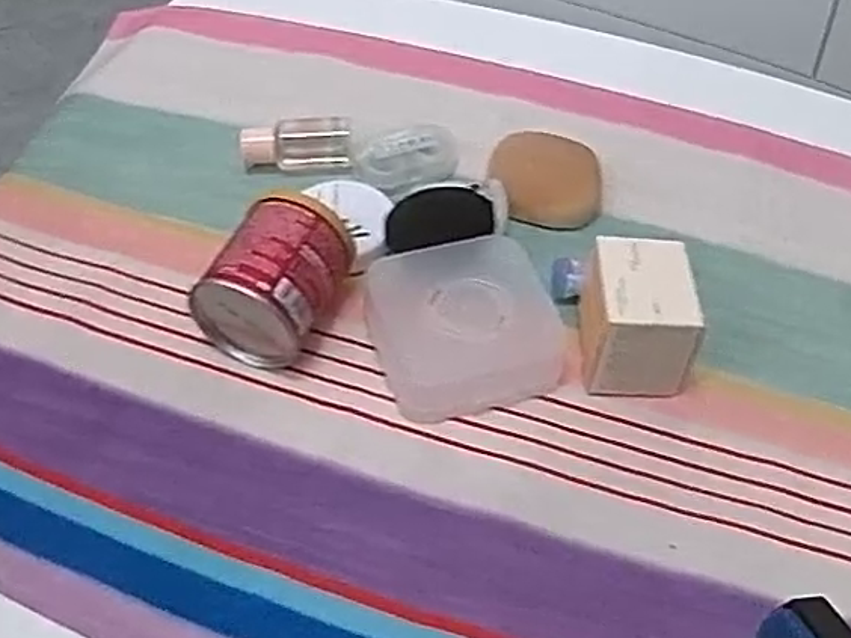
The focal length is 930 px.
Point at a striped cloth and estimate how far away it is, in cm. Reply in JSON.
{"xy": [355, 528], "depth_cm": 37.8}
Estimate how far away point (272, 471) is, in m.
0.397
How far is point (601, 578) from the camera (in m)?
0.359
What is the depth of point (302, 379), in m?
0.426
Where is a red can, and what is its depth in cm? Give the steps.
Position in the image: (270, 279)
Opposite edges: (229, 350), (328, 210)
Apparent span = √((328 − 229)² + (350 − 210)²) = 171 px
True span ≈ 7.8 cm
Distance = focal length × true span / apparent span = 930 × 7.8 / 171 = 42.4 cm
